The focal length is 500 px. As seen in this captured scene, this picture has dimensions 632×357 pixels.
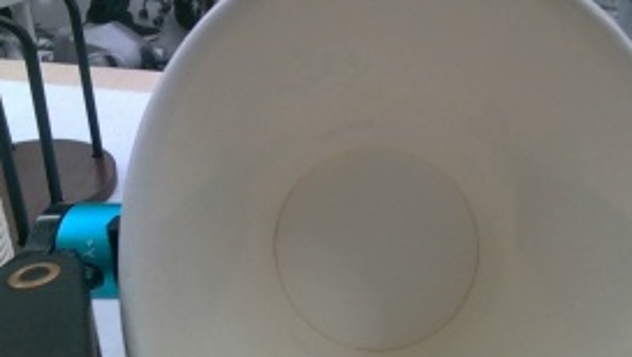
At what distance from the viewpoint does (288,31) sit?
0.084m

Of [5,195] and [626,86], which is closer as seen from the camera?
[626,86]

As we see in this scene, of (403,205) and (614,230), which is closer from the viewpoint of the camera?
(614,230)

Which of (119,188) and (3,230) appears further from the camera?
(119,188)

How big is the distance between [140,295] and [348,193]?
0.191 feet

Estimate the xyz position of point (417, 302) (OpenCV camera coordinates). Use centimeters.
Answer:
(2.3, 2.8, 11.2)

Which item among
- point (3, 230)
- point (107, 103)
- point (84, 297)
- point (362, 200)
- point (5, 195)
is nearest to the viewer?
point (84, 297)

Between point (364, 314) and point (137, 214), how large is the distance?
6.0cm

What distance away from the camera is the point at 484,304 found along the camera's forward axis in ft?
0.339

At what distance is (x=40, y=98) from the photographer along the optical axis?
0.938 feet

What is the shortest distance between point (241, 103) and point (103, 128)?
39.7 centimetres

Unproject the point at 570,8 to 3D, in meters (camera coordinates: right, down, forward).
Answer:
(0.039, -0.026, 0.076)

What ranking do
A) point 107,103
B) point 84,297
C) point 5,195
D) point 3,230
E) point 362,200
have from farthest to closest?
point 107,103, point 5,195, point 3,230, point 362,200, point 84,297

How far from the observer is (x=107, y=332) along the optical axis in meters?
0.255

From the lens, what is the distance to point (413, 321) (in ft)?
0.367

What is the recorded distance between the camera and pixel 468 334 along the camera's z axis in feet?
0.338

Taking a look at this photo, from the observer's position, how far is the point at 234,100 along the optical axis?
0.280 feet

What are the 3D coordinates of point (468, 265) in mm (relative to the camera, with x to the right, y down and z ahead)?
(34, 19, 111)

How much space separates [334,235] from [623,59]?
6.7 centimetres

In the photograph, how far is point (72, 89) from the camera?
1.675 feet

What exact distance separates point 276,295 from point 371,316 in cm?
2.2

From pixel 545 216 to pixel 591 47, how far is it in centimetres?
3.1

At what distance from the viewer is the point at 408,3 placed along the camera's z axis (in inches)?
3.29
